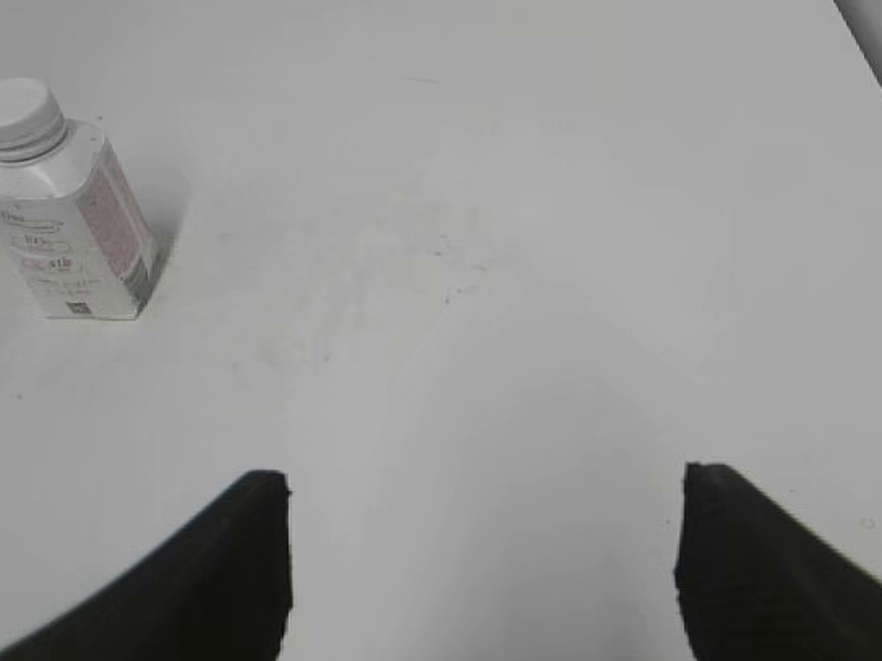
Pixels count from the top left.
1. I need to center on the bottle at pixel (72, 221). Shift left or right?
Aligning the TCP with the bottle at pixel (72, 221) requires a shift to the left.
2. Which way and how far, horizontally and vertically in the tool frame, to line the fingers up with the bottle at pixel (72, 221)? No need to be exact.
To line the gripper up with the bottle at pixel (72, 221) in its own frame, it should move 8 inches left and 1 inch down.
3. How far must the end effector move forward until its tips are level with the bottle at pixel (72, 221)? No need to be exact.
Depth-wise, along the approach, the bottle at pixel (72, 221) lies in front of the fingers by 11 inches.
